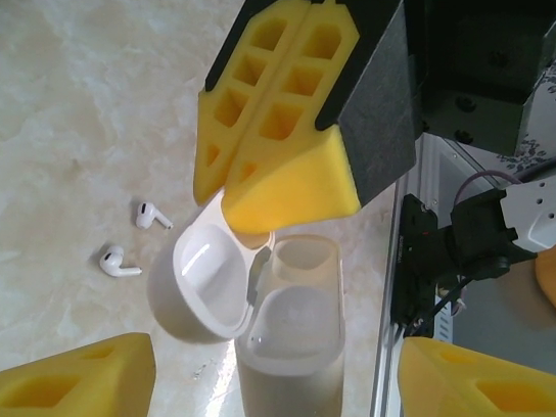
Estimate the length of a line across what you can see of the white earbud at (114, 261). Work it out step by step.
Real size ≈ 2.5 cm
Edge pixels: (106, 252), (128, 276)
Size in the image = √((128 − 106)² + (276 − 252)²) = 33 px
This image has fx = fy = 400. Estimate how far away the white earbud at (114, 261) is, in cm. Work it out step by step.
Depth = focal length × real size / size in the image = 400 × 2.5 / 33 = 30.3 cm
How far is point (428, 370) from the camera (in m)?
0.076
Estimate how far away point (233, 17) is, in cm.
50.6
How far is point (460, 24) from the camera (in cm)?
11.2
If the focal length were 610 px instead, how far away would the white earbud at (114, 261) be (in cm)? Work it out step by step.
Depth = focal length × real size / size in the image = 610 × 2.5 / 33 = 46.2 cm
